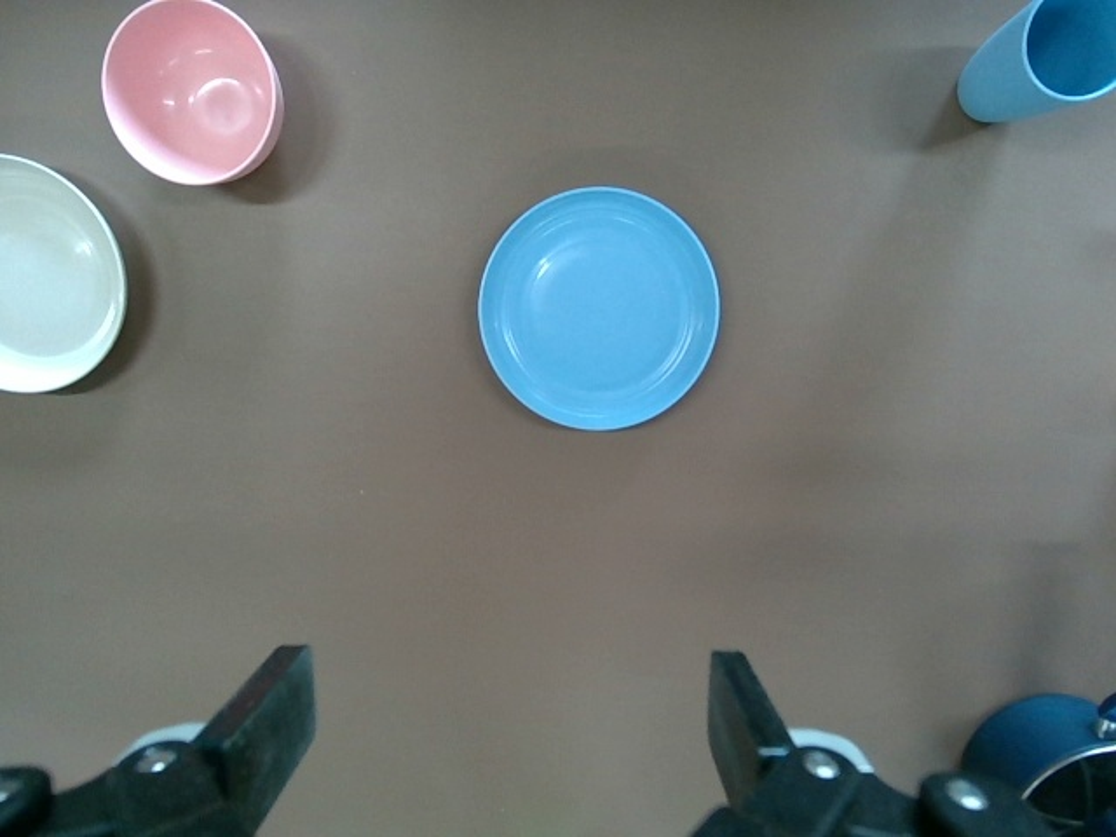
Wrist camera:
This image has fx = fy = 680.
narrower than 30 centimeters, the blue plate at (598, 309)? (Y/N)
Y.
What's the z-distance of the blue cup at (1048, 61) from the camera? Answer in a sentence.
By my estimate, the blue cup at (1048, 61) is 50.8 centimeters from the camera.
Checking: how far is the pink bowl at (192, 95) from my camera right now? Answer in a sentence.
The pink bowl at (192, 95) is at a depth of 55.1 centimeters.
